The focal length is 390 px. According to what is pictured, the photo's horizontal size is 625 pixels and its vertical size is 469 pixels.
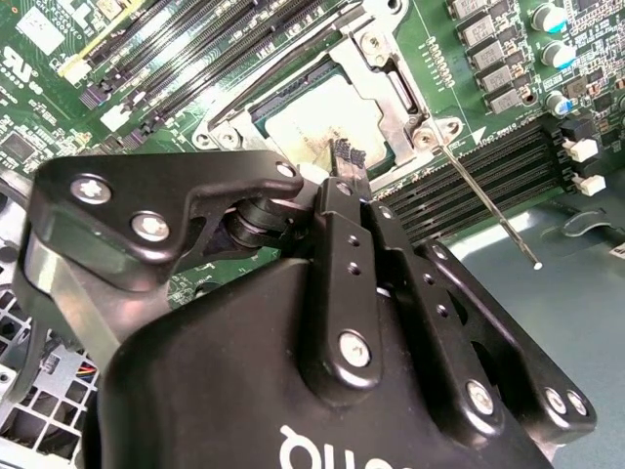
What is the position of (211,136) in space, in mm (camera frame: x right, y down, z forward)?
(-43, -42, 168)

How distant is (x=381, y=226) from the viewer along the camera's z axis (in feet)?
0.399

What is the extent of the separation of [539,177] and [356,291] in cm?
14.5

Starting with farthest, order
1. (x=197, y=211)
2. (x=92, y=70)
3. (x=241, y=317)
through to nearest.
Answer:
(x=92, y=70) → (x=197, y=211) → (x=241, y=317)

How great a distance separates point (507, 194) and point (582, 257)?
0.043 m

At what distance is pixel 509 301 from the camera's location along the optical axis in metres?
0.177

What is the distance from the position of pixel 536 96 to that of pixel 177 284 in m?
0.210

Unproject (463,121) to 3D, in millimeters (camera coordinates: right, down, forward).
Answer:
(67, -49, 169)

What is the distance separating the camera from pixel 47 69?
0.512 ft

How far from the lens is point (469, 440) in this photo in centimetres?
6.8

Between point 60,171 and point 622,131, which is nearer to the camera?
point 60,171

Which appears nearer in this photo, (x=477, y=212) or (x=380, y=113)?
(x=380, y=113)

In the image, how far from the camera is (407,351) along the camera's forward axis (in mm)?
84

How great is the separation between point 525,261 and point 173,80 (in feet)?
0.589

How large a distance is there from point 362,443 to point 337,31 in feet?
0.454

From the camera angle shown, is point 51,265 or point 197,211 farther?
point 197,211

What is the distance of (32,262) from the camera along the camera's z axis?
0.074 m

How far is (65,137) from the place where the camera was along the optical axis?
174 millimetres

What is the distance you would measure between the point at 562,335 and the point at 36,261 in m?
0.178

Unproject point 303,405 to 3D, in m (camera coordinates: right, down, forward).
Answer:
(-0.001, 0.027, 0.062)

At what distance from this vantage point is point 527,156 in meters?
0.175

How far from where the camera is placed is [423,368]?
0.259 ft

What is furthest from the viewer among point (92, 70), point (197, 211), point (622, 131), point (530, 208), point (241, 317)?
point (530, 208)
